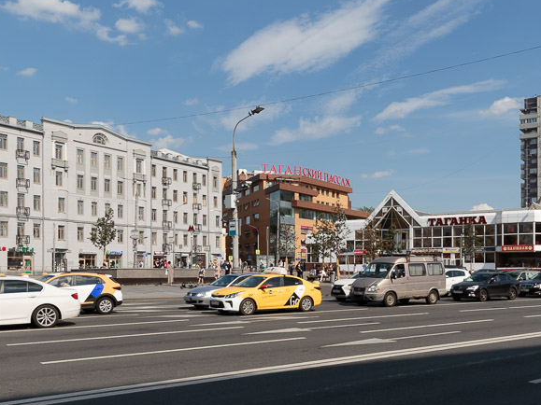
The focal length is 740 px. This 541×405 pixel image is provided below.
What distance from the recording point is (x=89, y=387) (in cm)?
1059

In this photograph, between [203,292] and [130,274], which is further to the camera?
[130,274]

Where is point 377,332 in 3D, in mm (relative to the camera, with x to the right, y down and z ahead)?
(2676, 3238, 18197)

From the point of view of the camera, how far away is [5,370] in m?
12.2

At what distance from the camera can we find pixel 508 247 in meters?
76.7

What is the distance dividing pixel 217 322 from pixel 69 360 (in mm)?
8598

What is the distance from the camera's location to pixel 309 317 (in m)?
23.3

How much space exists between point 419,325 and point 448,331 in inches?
81.4

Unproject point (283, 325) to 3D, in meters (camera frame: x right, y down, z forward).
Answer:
(0.39, 3.38, 20.48)

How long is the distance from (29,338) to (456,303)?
1924 cm

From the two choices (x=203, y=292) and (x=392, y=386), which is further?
(x=203, y=292)

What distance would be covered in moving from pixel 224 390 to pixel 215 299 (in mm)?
14256

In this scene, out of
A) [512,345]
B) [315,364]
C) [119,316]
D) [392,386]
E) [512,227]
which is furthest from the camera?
[512,227]

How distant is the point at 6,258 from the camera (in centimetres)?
7797

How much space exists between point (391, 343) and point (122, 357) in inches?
219

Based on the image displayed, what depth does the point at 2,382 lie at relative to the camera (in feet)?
36.5

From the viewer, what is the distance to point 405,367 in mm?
12265

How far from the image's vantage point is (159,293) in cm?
4007

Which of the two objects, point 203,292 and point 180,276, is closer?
point 203,292

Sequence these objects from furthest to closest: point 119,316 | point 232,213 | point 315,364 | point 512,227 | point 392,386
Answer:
1. point 512,227
2. point 232,213
3. point 119,316
4. point 315,364
5. point 392,386

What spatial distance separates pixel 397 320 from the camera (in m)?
22.0

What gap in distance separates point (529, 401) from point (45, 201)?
78659 millimetres

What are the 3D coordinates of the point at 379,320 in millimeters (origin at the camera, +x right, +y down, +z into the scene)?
(3296, 3557, 22021)
